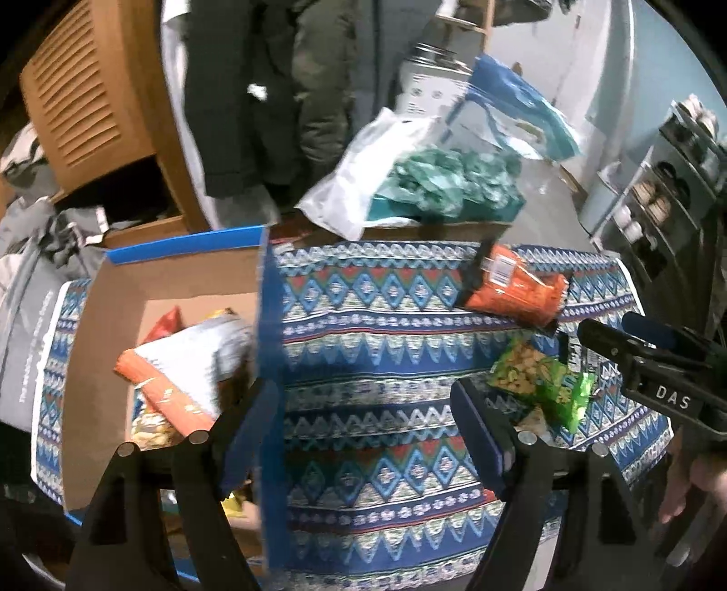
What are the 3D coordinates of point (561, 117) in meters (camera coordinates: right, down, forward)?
(0.306, -0.289, 0.270)

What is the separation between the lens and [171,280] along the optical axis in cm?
28.7

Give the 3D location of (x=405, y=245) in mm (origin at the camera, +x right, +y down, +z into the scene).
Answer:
(57, -79, 355)

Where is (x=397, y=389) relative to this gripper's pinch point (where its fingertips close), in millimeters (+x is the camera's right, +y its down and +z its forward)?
(36, 51, 146)

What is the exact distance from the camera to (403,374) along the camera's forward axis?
286 millimetres

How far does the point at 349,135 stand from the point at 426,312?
34.1cm

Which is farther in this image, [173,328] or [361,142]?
[361,142]

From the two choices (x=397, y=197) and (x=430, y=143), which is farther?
(x=430, y=143)

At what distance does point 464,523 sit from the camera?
20.3 cm

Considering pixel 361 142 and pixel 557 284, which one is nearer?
pixel 557 284

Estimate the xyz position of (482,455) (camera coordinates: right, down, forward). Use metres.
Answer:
(0.039, 0.048, 0.075)

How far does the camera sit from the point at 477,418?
3.30 inches

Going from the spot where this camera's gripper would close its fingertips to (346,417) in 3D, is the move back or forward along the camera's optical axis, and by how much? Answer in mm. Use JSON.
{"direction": "forward", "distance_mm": 119}

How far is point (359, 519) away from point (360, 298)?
0.23m

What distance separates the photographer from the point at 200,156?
40.7 centimetres

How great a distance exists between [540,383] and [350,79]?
1.671 feet

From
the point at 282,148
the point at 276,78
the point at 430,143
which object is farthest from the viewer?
the point at 430,143

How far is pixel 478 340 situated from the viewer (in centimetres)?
32.3

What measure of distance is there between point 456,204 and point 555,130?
0.23 metres

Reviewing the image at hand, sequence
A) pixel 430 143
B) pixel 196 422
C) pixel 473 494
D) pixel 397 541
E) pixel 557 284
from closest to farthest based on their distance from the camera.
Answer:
pixel 196 422 → pixel 397 541 → pixel 473 494 → pixel 557 284 → pixel 430 143

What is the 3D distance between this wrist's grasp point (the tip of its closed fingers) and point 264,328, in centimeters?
11.0

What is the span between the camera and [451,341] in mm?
318

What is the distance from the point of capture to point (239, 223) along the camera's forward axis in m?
0.66

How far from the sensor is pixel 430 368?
29.7 cm

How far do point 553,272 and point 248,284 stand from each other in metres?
0.45

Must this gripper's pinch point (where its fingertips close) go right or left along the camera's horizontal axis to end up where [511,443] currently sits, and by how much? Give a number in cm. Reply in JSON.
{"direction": "right", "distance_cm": 4.6}

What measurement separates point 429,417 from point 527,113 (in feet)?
1.55
